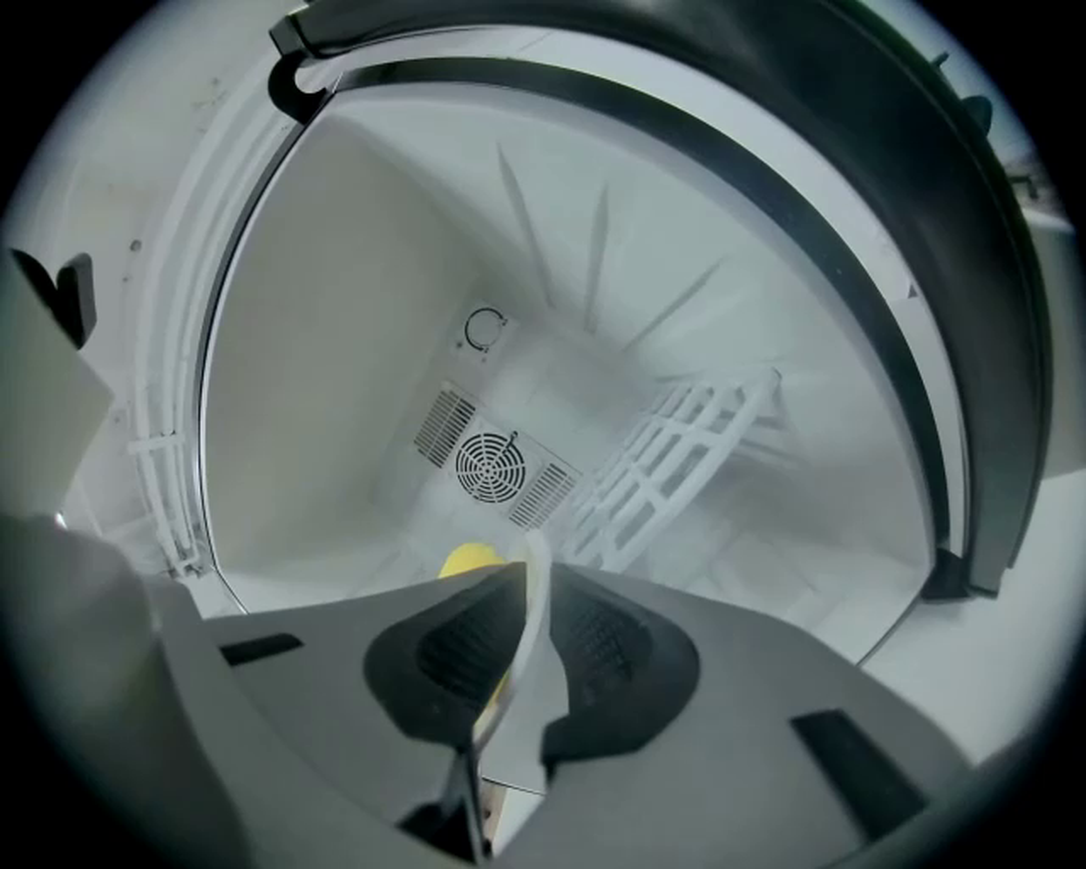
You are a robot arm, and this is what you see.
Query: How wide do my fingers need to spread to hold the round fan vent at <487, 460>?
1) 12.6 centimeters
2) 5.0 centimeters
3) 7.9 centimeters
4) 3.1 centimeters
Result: 3
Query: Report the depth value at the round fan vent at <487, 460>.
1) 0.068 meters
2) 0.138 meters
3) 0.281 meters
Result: 3
